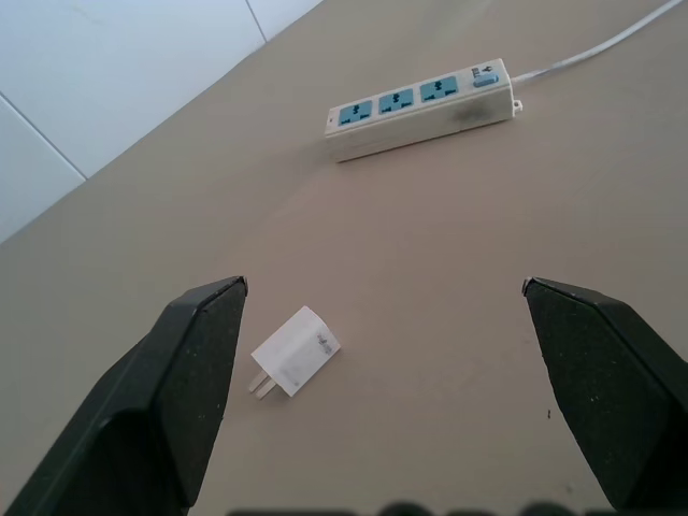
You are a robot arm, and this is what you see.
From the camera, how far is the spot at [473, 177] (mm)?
Estimated at 360mm.

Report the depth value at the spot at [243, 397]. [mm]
The camera is 288mm from the spot at [243, 397].

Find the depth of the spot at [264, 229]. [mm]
That's 417mm.

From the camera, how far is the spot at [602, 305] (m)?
Roughly 0.076m from the viewpoint.

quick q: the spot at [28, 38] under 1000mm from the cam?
Yes.

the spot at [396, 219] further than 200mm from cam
Yes.

